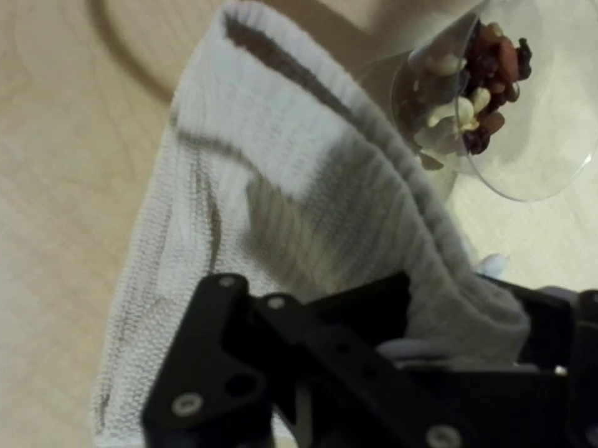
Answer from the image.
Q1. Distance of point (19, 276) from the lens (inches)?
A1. Approximately 7.1 inches.

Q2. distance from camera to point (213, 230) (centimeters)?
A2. That's 19.0 centimeters.

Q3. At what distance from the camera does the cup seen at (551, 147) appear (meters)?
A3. Around 0.212 meters.

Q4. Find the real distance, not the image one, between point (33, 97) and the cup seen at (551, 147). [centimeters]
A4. Just about 22.0 centimeters.

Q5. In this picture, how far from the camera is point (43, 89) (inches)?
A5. It's about 6.8 inches away.

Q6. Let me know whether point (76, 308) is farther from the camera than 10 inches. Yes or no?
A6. No.

